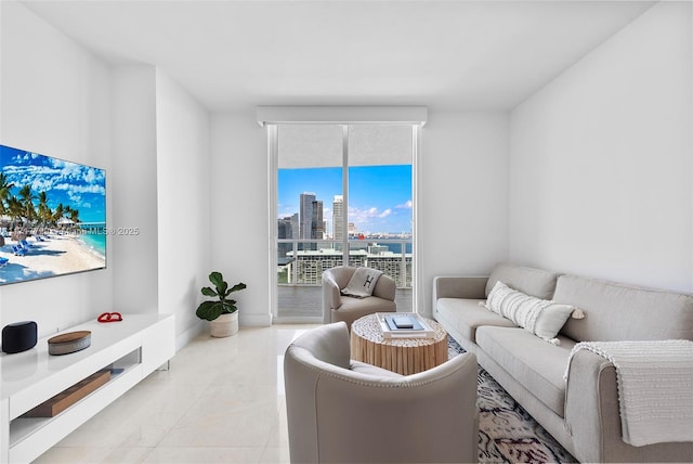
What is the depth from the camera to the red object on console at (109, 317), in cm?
255.1
